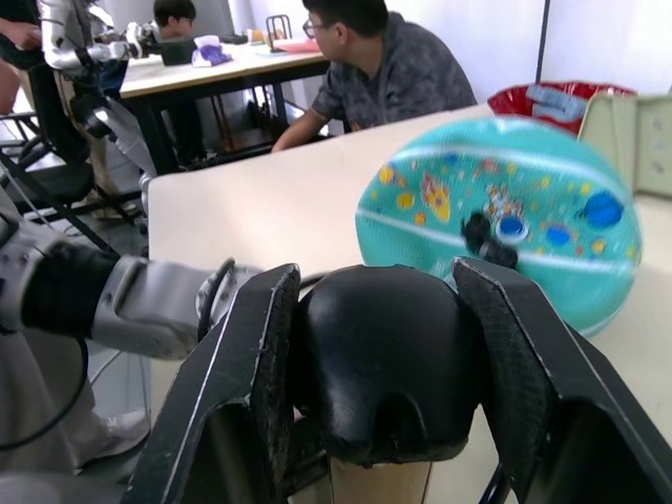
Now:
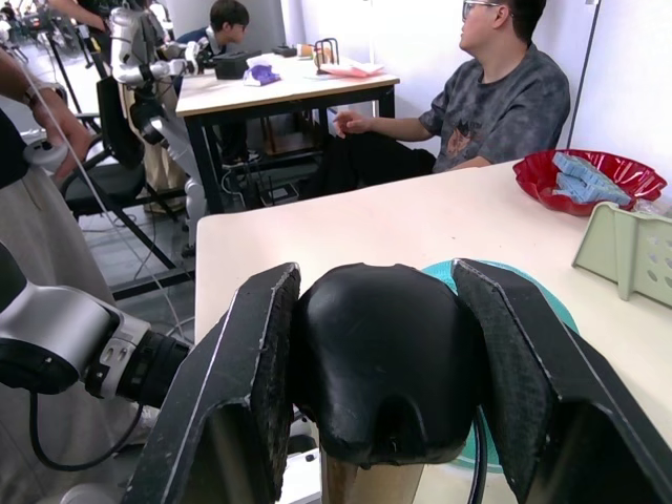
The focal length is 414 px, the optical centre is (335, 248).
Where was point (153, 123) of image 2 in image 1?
[98, 114]
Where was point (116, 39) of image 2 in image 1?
[45, 21]
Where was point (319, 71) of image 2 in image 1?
[273, 50]
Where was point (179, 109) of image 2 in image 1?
[124, 90]
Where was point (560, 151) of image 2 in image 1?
[532, 84]
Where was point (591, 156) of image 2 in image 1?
[564, 86]
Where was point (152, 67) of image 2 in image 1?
[90, 51]
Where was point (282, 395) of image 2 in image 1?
on the gripper
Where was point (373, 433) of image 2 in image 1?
on the gripper
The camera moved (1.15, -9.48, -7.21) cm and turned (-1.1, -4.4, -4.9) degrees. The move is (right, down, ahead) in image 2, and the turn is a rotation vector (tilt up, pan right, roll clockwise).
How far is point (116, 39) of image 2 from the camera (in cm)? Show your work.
Same point in image 1: (45, 21)
Lens distortion: small
Corrected for the turn = (45, 21) rotated by (1.1, 4.4, 4.9) degrees = (107, 0)
Parallax in y = 0 − 39 = -39 px
Pixels from centre = 0 − 248 = -248 px
Depth = (focal length × move down − pixels from centre × move ahead) ÷ parallax = (414 × (-9.48) − (-248) × (-7.21)) ÷ (-39) = (-3924.72 − 1788.08) ÷ (-39) = -5712.8 ÷ (-39) = 146.5 cm
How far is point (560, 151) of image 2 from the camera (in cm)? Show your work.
Same point in image 1: (532, 84)
Lens distortion: small
Corrected for the turn = (532, 84) rotated by (1.1, 4.4, 4.9) degrees = (589, 87)
Parallax in y = 87 − 151 = -64 px
Pixels from centre = 87 − 248 = -161 px
Depth = (focal length × move down − pixels from centre × move ahead) ÷ parallax = (414 × (-9.48) − (-161) × (-7.21)) ÷ (-64) = (-3924.72 − 1160.81) ÷ (-64) = -5085.53 ÷ (-64) = 79.5 cm
